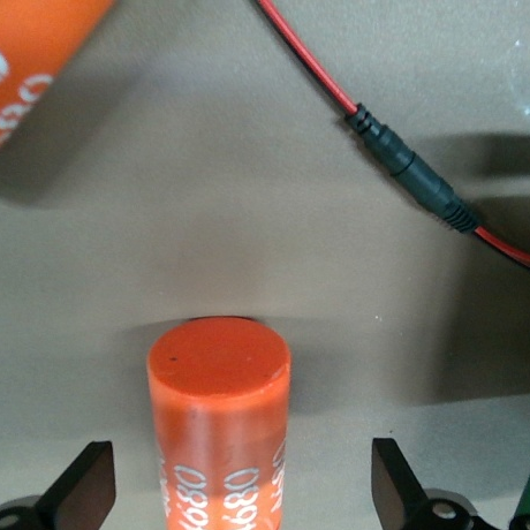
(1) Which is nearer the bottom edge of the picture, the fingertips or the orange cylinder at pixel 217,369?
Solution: The fingertips are closer to the bottom edge than the orange cylinder at pixel 217,369.
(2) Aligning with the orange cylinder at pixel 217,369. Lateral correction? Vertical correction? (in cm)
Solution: Needs 0.7 centimeters to the left and 3.7 centimeters up to point at the orange cylinder at pixel 217,369.
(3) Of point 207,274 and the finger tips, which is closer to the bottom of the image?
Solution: The finger tips are closer to the bottom edge than point 207,274.
